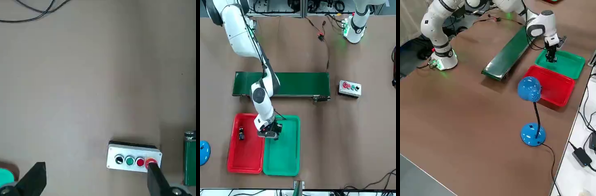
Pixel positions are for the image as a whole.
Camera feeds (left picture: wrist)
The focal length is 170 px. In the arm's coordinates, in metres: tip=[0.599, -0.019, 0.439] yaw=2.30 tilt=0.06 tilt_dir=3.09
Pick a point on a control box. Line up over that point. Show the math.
Control box: pixel (132, 157)
Spot straight below the gripper: (101, 113)
Offset right in the picture: about 0.097 m
Offset up in the picture: about -0.131 m
Picture right, in the arm's axes = (cos(yaw), sin(yaw)) = (cos(2.30), sin(2.30)) = (-0.666, 0.746)
Picture up, in the arm's axes = (-sin(yaw), cos(yaw)) = (-0.746, -0.666)
Move = offset right * picture right + offset up * picture up = 0.097 * (-0.666, 0.746) + (-0.131) * (-0.746, -0.666) = (0.033, 0.160) m
New position = tip + move = (0.599, -0.019) + (0.033, 0.160) = (0.632, 0.141) m
Length of the move = sqrt(0.033^2 + 0.160^2) = 0.163 m
Lined up already (within 0.02 m)? 0.163 >= 0.02, so no
